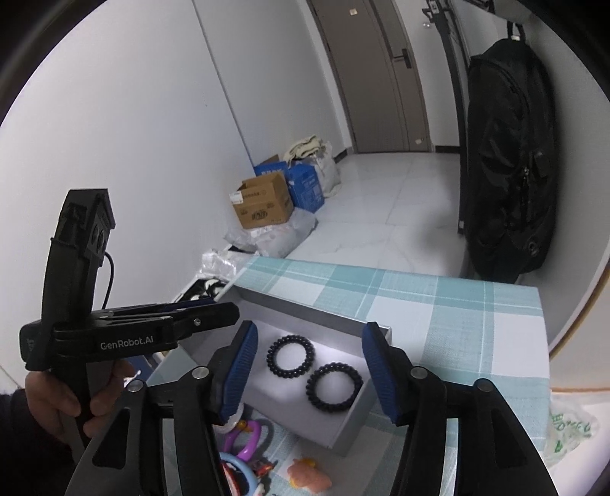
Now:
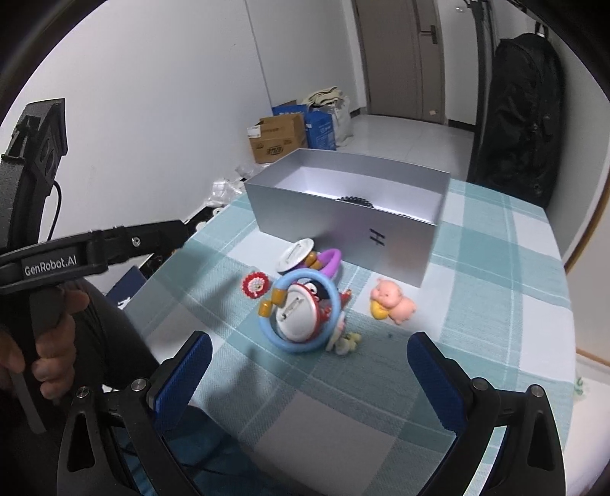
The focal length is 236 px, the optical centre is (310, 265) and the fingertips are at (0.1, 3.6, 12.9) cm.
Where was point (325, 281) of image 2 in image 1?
[241, 466]
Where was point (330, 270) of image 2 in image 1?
[248, 453]
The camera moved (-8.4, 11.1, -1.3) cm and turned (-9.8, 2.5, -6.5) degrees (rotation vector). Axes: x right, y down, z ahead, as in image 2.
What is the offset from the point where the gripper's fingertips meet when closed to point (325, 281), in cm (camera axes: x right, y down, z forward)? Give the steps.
Same point in image 1: (241, 466)
Lens distortion: too large to triangulate
Depth ≈ 15.5 cm
Right of the camera = (x - centre x) × depth / focal length = (325 - 310) × 15.5 / 236 = 1.0 cm
Down from the camera = (y - centre y) × depth / focal length = (281 - 265) × 15.5 / 236 = 1.1 cm
From the fingertips = (right, down, depth) - fingertips = (1.0, 1.1, 15.5) - (0.1, 3.6, 12.9) = (0.9, -2.5, 2.6) cm
Between the fingers? no
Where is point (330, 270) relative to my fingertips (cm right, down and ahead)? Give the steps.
Same point in image 1: (248, 453)
Lens distortion: too large to triangulate
Depth ≈ 16.5 cm
Right of the camera = (x - centre x) × depth / focal length = (330 - 310) × 16.5 / 236 = 1.4 cm
Down from the camera = (y - centre y) × depth / focal length = (270 - 265) × 16.5 / 236 = 0.3 cm
From the fingertips = (right, down, depth) - fingertips = (1.4, 0.3, 16.5) - (0.1, 3.6, 12.9) = (1.3, -3.3, 3.6) cm
Between the fingers? no
